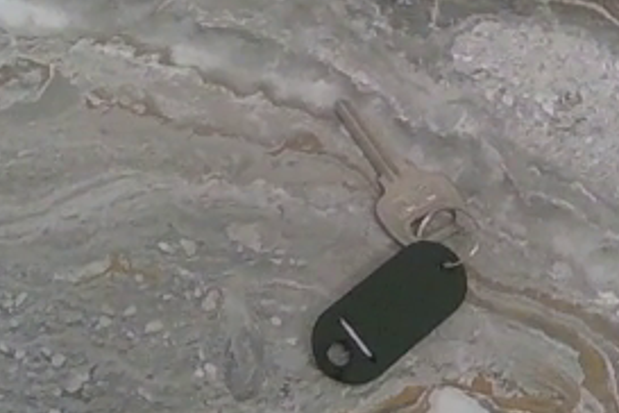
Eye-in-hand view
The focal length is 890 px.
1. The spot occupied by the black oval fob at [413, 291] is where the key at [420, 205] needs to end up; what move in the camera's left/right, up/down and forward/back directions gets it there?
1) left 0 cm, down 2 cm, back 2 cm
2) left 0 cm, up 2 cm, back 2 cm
1
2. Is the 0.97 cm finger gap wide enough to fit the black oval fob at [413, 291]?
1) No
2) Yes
1
